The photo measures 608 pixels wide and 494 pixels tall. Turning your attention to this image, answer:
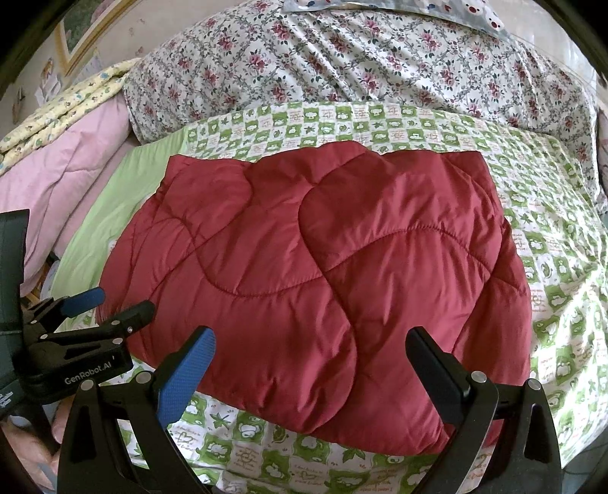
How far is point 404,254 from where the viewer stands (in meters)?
0.155

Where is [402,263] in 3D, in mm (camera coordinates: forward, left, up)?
(152, -65, -3)

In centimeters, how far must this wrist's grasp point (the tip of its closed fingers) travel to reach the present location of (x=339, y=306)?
3.1

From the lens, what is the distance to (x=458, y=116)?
0.417m

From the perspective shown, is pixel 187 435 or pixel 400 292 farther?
pixel 187 435

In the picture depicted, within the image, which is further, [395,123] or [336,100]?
[336,100]

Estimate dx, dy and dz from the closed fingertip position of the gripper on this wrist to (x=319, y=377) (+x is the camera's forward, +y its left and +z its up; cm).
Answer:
(0.6, -0.6, -3.8)

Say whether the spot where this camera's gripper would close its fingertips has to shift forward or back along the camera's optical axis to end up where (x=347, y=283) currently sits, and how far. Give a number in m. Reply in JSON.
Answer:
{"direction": "forward", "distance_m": 0.027}

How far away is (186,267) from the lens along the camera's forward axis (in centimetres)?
19.7

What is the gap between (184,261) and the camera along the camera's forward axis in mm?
204

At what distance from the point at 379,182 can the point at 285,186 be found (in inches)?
3.72

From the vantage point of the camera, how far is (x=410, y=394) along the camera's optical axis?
0.117 meters

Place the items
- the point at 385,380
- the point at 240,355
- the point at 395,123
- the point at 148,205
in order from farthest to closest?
the point at 395,123 > the point at 148,205 > the point at 240,355 > the point at 385,380

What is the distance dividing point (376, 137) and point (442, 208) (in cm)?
36.0

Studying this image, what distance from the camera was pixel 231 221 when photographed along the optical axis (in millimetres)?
219

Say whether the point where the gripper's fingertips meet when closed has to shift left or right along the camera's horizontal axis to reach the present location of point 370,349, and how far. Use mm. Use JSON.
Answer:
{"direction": "right", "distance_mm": 38}

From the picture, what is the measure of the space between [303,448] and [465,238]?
24.0cm

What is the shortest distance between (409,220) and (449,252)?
4.0 cm

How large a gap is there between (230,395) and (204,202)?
0.201 meters

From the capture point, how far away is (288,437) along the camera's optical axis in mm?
187

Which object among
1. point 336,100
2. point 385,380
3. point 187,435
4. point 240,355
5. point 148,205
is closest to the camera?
point 385,380

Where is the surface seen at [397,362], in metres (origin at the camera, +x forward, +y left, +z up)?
(0.126, -0.055, -0.063)

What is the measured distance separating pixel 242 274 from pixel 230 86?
570mm

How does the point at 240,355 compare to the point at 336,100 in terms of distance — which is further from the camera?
the point at 336,100

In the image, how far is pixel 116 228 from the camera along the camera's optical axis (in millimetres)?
438

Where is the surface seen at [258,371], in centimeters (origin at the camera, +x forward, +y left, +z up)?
(14.1, 3.3, -7.4)

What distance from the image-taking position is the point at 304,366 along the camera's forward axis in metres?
0.138
